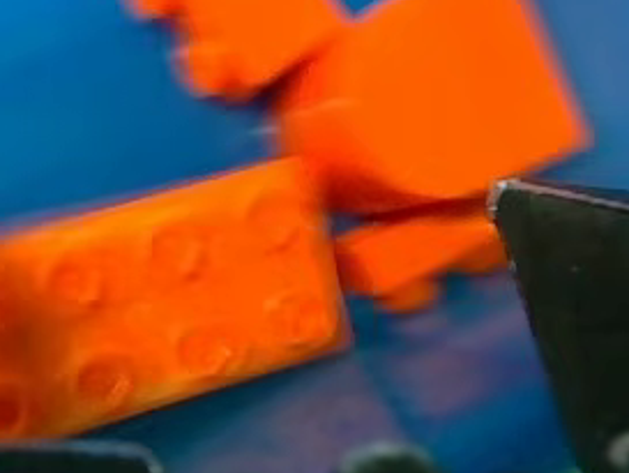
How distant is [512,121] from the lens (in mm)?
132

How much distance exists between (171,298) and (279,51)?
4.0cm

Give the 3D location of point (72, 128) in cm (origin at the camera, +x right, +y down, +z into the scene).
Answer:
(-3.6, -1.6, 13.3)

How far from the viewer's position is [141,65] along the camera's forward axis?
0.14 m

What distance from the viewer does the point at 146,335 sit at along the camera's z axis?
0.381 ft

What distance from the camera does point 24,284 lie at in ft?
0.37

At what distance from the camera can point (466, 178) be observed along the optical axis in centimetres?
12.8

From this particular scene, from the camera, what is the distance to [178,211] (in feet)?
0.40

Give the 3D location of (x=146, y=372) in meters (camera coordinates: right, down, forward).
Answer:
(-0.021, 0.017, 0.115)

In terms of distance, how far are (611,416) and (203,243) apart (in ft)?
0.18

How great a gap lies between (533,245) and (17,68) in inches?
3.07

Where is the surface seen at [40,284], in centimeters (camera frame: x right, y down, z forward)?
(-3.5, 0.6, 11.3)

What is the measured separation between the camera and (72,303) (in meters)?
0.11

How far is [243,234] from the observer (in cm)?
12.4

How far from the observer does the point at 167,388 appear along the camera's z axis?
116 millimetres

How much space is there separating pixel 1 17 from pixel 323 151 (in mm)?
53

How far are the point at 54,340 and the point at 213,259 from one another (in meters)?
0.02

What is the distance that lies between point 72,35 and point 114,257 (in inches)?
1.58
